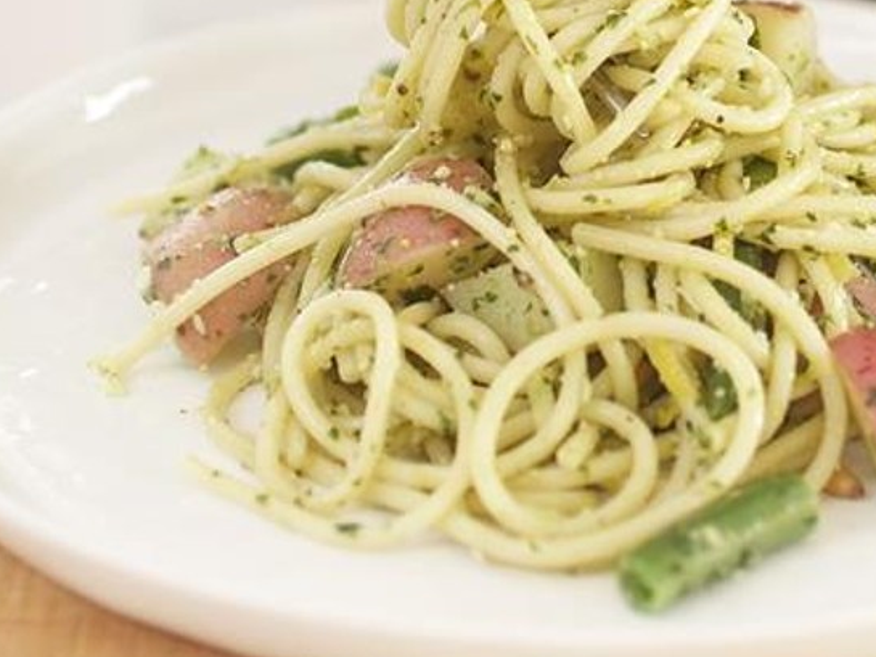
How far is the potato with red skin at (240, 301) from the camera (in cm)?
66.4
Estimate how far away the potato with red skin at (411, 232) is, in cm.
64.9
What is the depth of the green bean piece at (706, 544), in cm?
57.6
